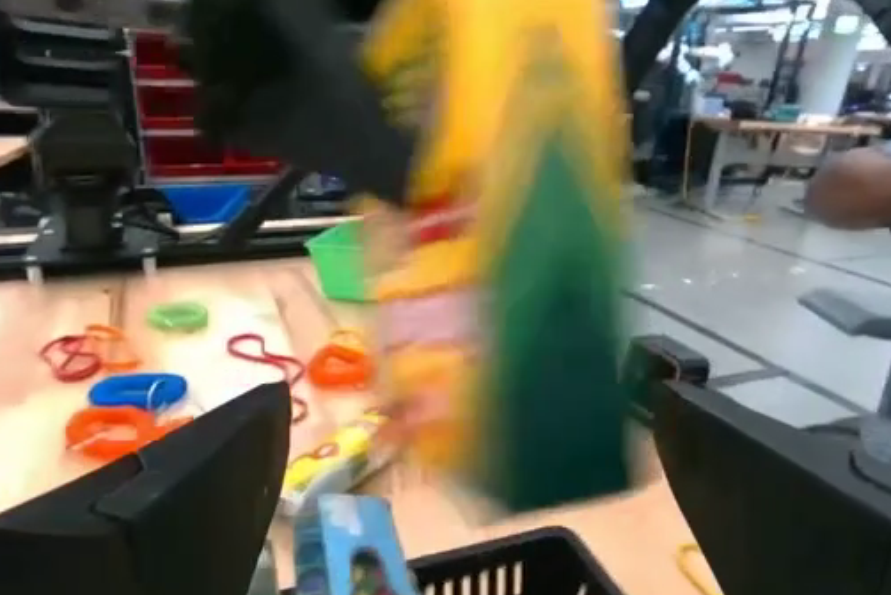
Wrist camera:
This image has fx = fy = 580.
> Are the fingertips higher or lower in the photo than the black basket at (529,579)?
The fingertips are higher in the photo.
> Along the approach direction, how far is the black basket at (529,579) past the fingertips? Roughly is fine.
Approx. 71 mm.
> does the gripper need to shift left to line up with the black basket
no
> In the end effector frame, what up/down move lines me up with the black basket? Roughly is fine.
Around 113 mm down, I think.
